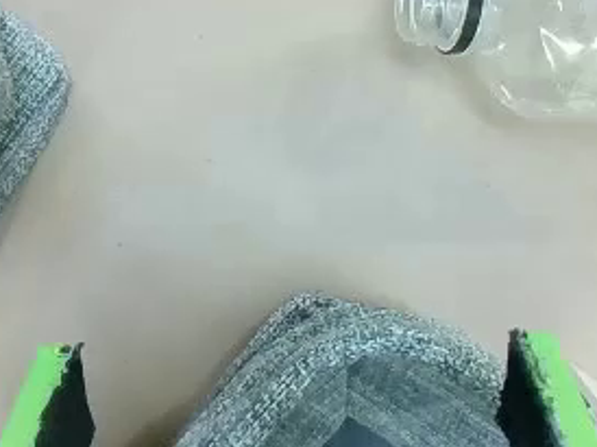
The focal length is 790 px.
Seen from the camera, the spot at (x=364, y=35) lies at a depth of 27.8 centimetres.
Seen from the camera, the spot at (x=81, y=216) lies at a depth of 25.8 centimetres.
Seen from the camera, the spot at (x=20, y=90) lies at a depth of 24.7 centimetres.
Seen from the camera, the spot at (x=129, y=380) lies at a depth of 25.8 centimetres.
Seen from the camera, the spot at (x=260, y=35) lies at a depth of 27.1 centimetres.
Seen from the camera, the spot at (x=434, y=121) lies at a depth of 28.1 centimetres.
